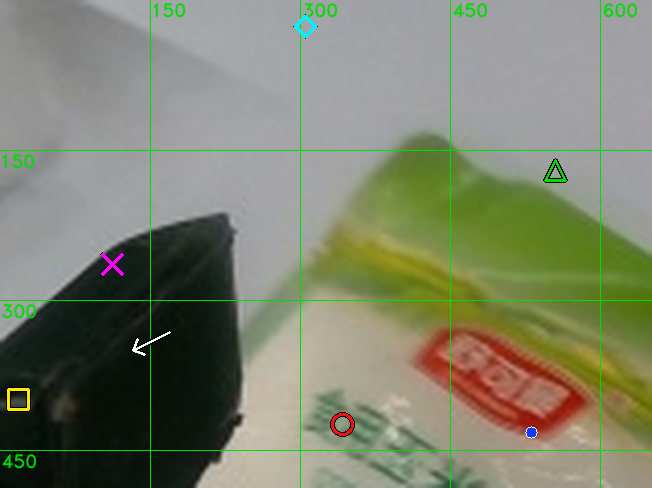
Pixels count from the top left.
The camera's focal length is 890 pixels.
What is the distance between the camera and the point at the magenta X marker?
8.5 centimeters
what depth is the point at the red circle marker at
19.4 centimeters
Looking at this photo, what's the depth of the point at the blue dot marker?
17.7 centimeters
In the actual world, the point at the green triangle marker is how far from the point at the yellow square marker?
22.8 centimeters
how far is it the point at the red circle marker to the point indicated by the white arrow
12.4 centimeters
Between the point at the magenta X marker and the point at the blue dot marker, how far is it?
11.6 centimeters
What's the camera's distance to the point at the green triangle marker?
27.1 centimeters
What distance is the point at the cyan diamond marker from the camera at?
33.7 centimeters
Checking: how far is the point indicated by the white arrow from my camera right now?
7.5 centimeters
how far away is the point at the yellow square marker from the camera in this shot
6.6 centimeters
